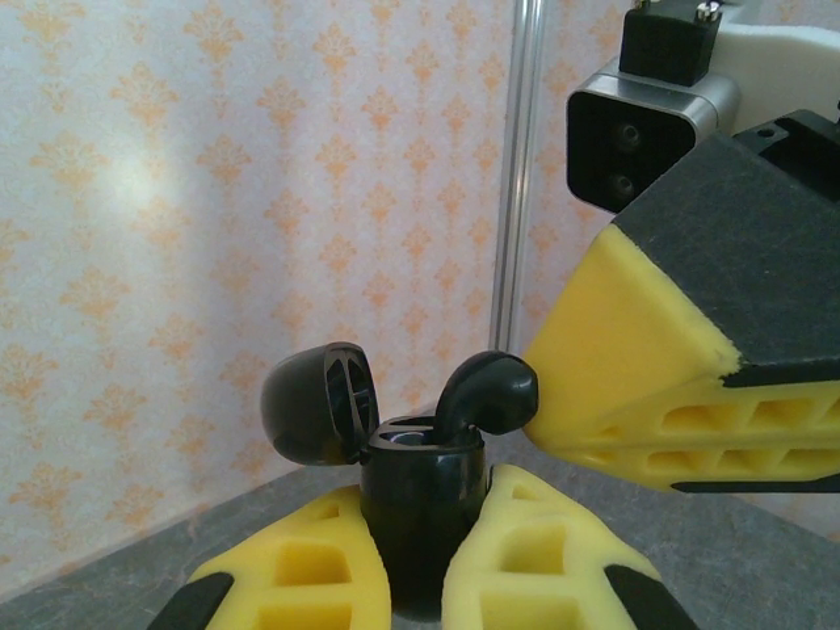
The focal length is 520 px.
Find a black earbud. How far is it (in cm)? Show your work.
Position in the image: (491, 394)
Opposite edges: (476, 354), (489, 431)
Apparent span = √((489 − 476)² + (431 − 354)²) = 78 px
Actual span ≈ 1.4 cm
Distance = focal length × actual span / apparent span = 520 × 1.4 / 78 = 9.3 cm
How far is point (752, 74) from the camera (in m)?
0.134
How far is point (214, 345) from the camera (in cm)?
59.7
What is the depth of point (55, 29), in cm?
42.7
